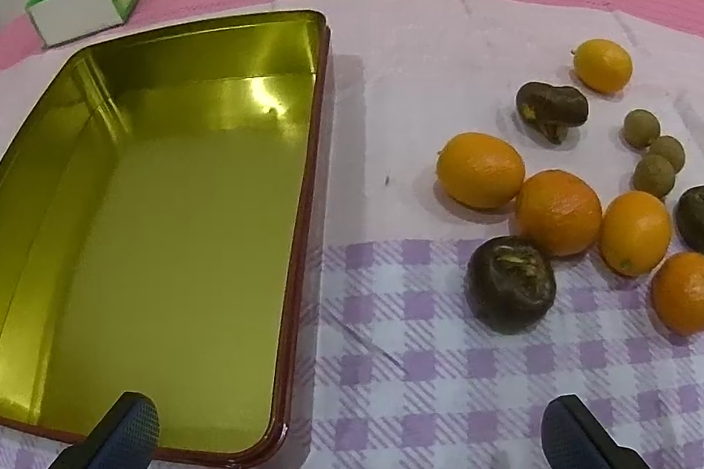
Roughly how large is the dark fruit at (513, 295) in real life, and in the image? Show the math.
Actual size ≈ 3.9 cm
Edges: (496, 237), (523, 328)
Size in pixels = √((523 − 496)² + (328 − 237)²) = 95 px
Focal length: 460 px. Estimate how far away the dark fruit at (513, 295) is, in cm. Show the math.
Depth = focal length × actual size ÷ size in pixels = 460 × 3.9 ÷ 95 = 18.9 cm
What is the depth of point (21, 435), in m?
0.17
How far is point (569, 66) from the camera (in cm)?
27.3
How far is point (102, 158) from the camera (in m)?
0.25
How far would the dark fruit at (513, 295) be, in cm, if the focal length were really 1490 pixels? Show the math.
Depth = focal length × actual size ÷ size in pixels = 1490 × 3.9 ÷ 95 = 61.2 cm
